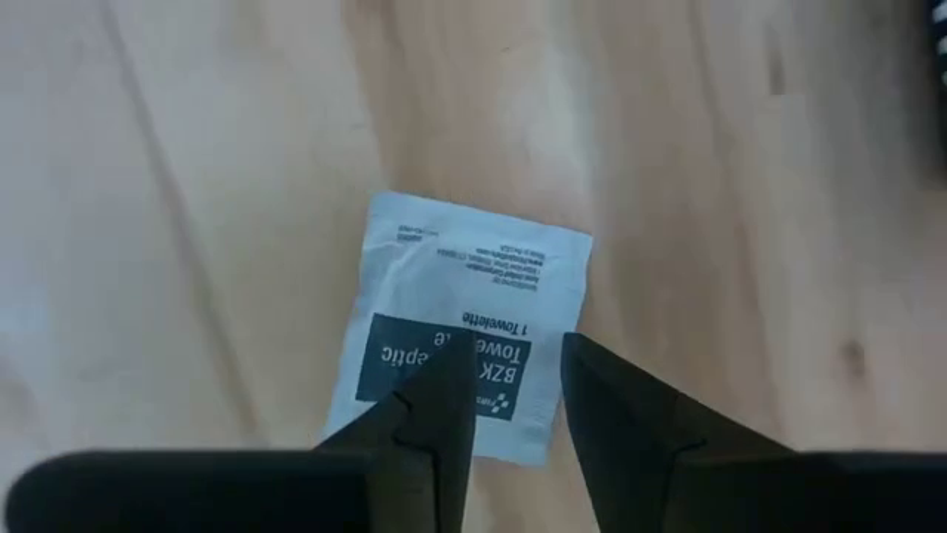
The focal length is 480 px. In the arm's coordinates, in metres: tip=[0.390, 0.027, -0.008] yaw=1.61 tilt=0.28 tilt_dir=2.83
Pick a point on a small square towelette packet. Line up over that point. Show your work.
Small square towelette packet: pixel (477, 287)
Spot straight below the gripper: (519, 350)
Error right in the image ~ -0.010 m
Error up in the image ~ 0.014 m
Image right, in the arm's axes = (cos(yaw), sin(yaw)) = (cos(1.61), sin(1.61)) = (-0.039, 0.999)
Image up, in the arm's axes = (-sin(yaw), cos(yaw)) = (-0.999, -0.039)
Move = error right * image right + error up * image up = -0.010 * (-0.039, 0.999) + 0.014 * (-0.999, -0.039) = (-0.014, -0.011) m
Goal = tip + move = (0.390, 0.027) + (-0.014, -0.011) = (0.376, 0.016) m
Length of the move = sqrt((-0.014)**2 + (-0.011)**2) = 0.018 m
Lined up to begin with (within 0.02 m)? 0.018 < 0.02, so yes
